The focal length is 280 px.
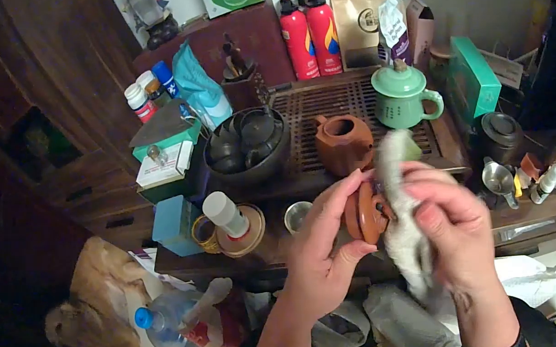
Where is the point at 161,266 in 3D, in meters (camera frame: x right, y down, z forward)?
(-0.294, 0.212, 0.617)

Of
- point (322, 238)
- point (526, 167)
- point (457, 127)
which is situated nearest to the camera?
point (322, 238)

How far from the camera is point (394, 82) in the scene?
424 mm

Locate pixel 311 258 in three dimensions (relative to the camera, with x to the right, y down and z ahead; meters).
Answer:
(0.026, 0.069, 0.222)

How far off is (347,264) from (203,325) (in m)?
0.51

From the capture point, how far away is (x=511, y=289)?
16.55 inches

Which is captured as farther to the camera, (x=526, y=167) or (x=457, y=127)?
(x=457, y=127)

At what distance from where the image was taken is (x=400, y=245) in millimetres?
217

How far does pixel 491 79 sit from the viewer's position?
366mm

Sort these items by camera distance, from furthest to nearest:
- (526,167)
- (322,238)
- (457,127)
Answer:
(457,127), (526,167), (322,238)

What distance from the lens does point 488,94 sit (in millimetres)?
375

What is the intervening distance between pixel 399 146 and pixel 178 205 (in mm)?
442

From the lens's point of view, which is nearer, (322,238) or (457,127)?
(322,238)

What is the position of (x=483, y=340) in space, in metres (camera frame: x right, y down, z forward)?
(0.199, 0.169, 0.189)

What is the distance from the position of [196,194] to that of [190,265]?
6.86 inches

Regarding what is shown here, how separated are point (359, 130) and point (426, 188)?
0.26 metres

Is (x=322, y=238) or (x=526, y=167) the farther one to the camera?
(x=526, y=167)

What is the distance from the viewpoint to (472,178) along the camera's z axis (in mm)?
440

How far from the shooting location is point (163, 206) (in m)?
0.55

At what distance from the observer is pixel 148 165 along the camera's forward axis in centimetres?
58.9

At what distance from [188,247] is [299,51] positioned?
519 mm

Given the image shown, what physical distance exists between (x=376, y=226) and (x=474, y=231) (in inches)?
3.29

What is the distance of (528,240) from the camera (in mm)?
517
